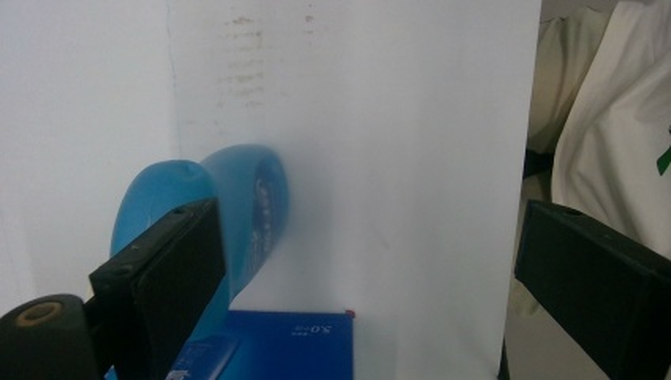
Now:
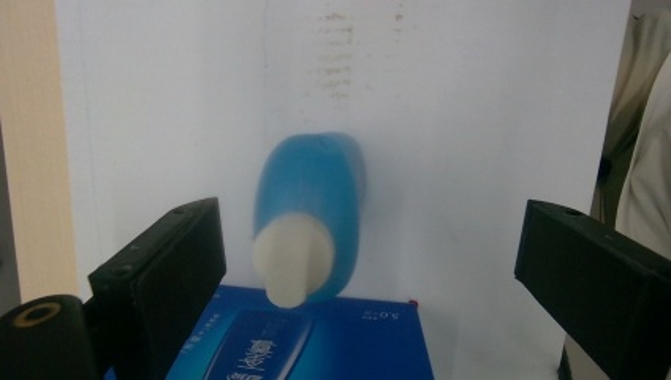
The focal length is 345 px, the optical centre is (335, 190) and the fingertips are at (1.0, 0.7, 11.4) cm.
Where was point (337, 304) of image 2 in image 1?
[266, 321]
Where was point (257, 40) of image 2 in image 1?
[163, 48]
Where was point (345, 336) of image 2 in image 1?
[269, 358]
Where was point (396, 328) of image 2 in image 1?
[326, 344]
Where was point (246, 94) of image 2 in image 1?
[156, 106]
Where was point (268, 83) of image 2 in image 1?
[178, 94]
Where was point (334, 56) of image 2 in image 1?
[245, 62]
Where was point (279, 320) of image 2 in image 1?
[201, 345]
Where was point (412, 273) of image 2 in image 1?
[346, 282]
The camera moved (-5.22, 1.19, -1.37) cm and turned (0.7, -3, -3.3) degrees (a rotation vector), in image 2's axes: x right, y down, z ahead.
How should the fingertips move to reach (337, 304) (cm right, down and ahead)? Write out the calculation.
In image 1: (266, 321)
Lens distortion: small
With the camera's turn undone = (266, 321) rotated by (-0.7, 3, 3.3) degrees = (277, 321)
Shift in x = 277 - 337 = -60 px
Pixels from centre = 277 - 335 = -58 px
Depth = (focal length · move right - pixels from centre · move ahead) / shift = (345 · (-5.22) - (-58) · (-1.37)) / (-60) = (-1800.9 - 79.46) / (-60) = -1880.36 / (-60) = 31.3 cm
Right of the camera = (x - centre x) · depth / focal length = (337 - 335) · 31.3 / 345 = 0.2 cm
Down from the camera = (y - centre y) · depth / focal length = (304 - 190) · 31.3 / 345 = 10.3 cm
Offset = (right, down, depth) - fingertips = (0.2, 10.3, 31.3) - (1.0, 0.7, 11.4) = (-0.8, 9.6, 19.9) cm
Would closing now pinch that exact spot? no
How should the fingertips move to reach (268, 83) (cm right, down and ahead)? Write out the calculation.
In image 1: (178, 94)
Lens distortion: small
With the camera's turn undone = (178, 94) rotated by (-0.7, 3, 3.3) degrees = (205, 92)
Shift in x = 205 - 268 = -63 px
Pixels from centre = 205 - 335 = -130 px
Depth = (focal length · move right - pixels from centre · move ahead) / shift = (345 · (-5.22) - (-130) · (-1.37)) / (-63) = (-1800.9 - 178.1) / (-63) = -1979 / (-63) = 31.4 cm
Right of the camera = (x - centre x) · depth / focal length = (268 - 335) · 31.4 / 345 = -6.1 cm
Down from the camera = (y - centre y) · depth / focal length = (83 - 190) · 31.4 / 345 = -9.7 cm
Offset = (right, down, depth) - fingertips = (-6.1, -9.7, 31.4) - (1.0, 0.7, 11.4) = (-7.1, -10.4, 20.0) cm
Would closing now pinch that exact spot? no
